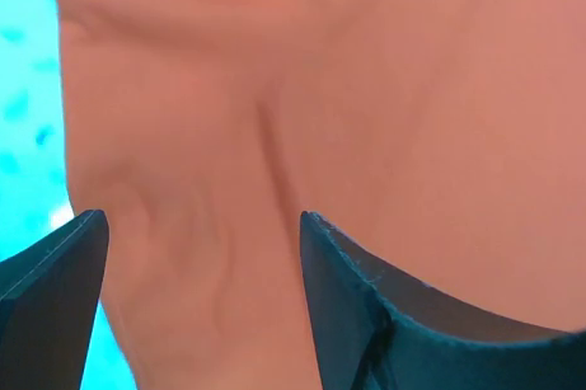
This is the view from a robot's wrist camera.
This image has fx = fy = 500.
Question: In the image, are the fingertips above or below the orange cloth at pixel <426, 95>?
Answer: below

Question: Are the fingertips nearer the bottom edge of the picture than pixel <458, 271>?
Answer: no

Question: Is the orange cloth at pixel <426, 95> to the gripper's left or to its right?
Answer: right

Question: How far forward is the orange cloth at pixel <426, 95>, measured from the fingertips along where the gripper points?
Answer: about 0.134 m

